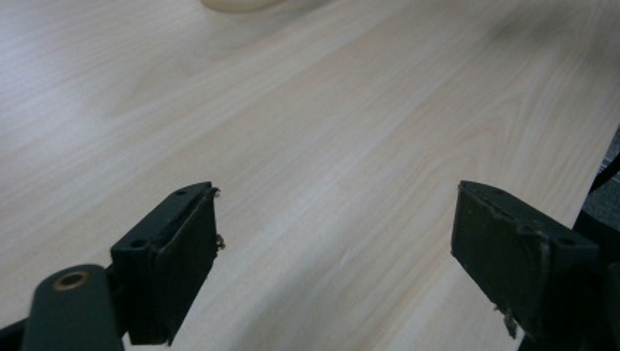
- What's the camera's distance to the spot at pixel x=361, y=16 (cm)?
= 27.9
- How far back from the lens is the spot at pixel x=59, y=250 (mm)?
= 143
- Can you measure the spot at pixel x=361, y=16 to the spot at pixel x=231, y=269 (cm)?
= 24.2
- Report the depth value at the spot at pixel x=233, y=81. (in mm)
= 219
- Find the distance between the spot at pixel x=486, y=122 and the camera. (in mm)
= 211
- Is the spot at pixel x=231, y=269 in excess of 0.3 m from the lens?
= No.
